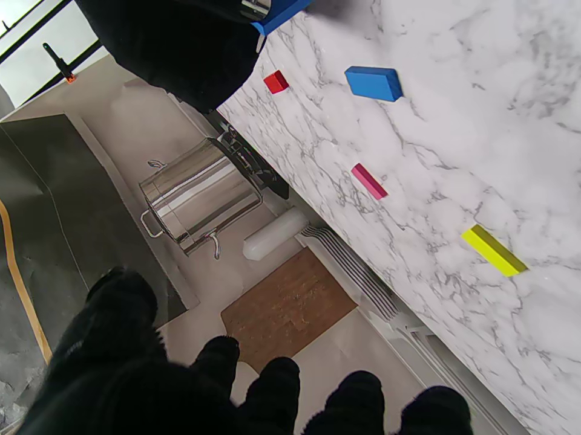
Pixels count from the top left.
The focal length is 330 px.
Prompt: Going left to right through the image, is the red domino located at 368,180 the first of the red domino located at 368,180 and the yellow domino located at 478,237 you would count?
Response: yes

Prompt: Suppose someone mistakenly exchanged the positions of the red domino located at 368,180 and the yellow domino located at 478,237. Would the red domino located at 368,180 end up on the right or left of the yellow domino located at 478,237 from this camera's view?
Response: right

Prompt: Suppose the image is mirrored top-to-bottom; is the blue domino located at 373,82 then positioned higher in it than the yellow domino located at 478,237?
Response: no

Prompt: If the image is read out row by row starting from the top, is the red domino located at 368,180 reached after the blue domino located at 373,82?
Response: yes

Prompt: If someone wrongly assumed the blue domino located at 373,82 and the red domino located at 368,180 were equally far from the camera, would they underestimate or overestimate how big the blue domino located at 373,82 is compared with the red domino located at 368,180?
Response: overestimate

